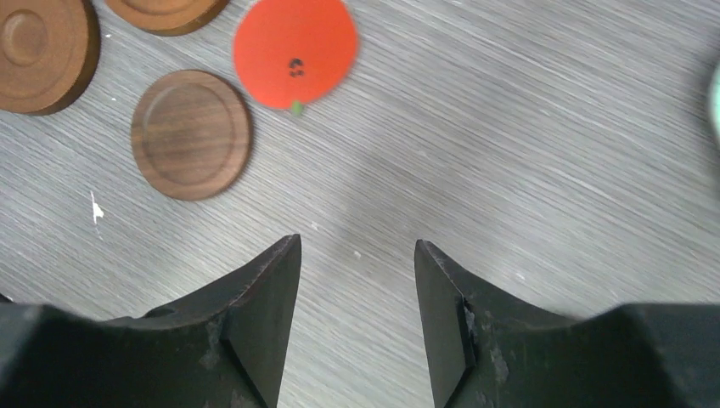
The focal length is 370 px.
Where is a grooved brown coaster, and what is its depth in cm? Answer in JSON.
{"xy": [191, 138], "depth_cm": 25.2}
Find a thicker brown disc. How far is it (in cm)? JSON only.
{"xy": [48, 27], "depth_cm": 25.9}
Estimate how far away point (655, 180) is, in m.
0.218
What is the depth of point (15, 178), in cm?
27.8
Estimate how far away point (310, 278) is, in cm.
25.0
